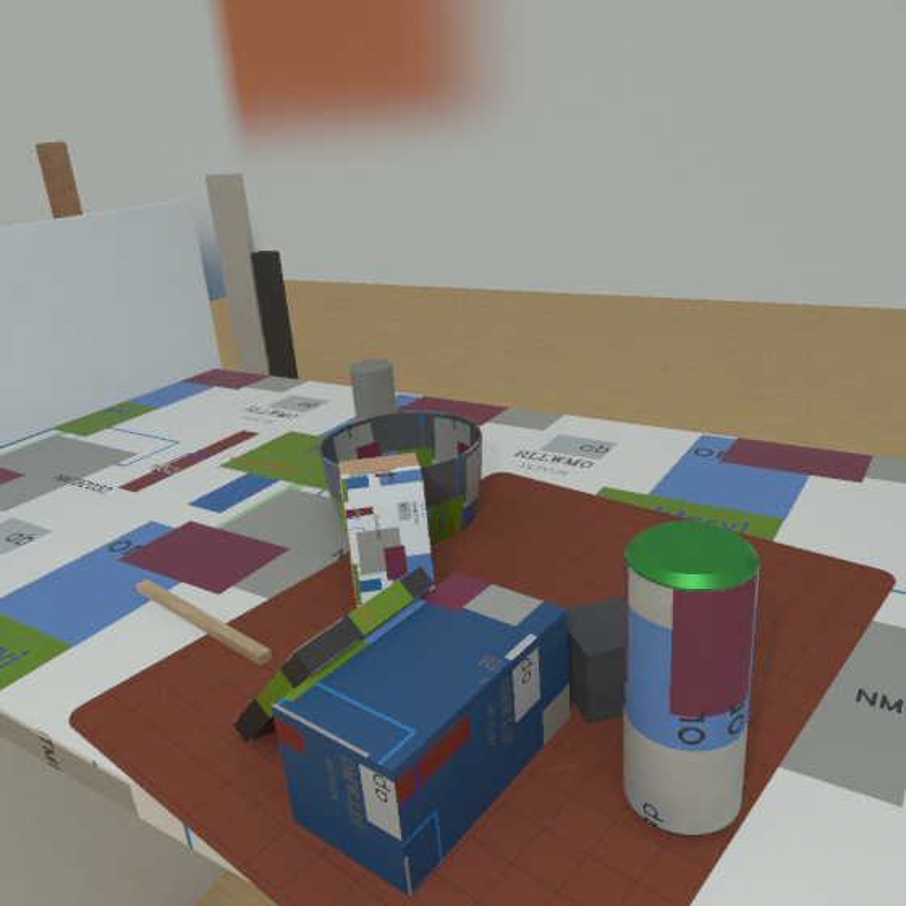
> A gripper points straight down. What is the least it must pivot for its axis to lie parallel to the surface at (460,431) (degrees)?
3
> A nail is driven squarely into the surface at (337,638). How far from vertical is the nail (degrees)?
42
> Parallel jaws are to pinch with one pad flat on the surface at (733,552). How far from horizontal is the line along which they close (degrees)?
90
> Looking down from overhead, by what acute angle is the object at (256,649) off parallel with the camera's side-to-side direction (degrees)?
41
